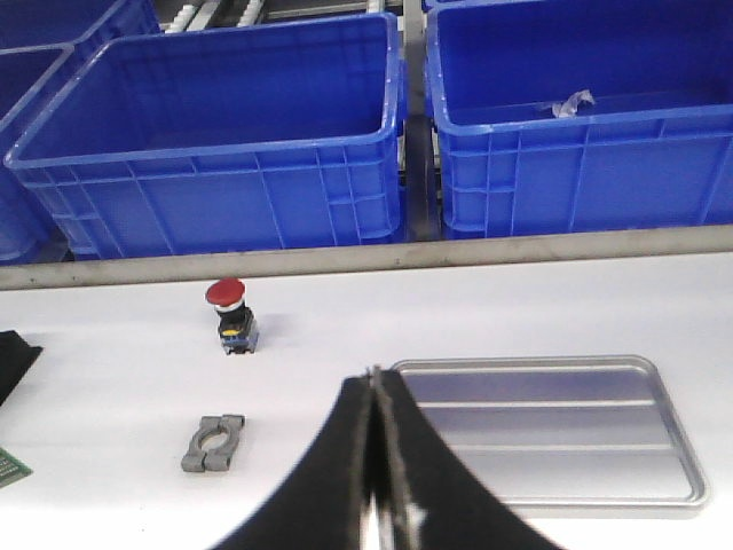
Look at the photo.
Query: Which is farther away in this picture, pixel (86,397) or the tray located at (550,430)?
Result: pixel (86,397)
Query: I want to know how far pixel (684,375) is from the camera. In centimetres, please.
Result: about 50 centimetres
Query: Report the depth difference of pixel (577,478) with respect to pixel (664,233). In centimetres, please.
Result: about -19 centimetres
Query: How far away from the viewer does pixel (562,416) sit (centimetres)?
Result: about 47 centimetres
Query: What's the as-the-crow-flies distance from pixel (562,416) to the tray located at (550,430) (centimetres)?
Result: about 2 centimetres
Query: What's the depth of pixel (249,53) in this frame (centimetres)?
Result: about 82 centimetres
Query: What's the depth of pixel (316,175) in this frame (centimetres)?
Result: about 60 centimetres
